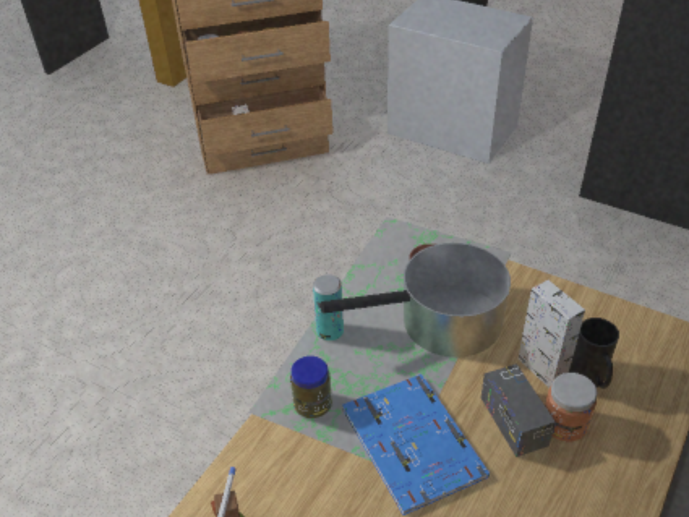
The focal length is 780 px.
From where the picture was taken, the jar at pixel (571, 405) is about 4 ft away.
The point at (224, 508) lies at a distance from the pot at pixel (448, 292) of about 2 ft.
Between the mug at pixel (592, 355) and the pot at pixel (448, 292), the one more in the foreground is the mug.
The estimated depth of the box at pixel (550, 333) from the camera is 4 ft.
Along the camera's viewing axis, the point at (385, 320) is 5 ft out.
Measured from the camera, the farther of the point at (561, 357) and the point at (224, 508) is the point at (561, 357).
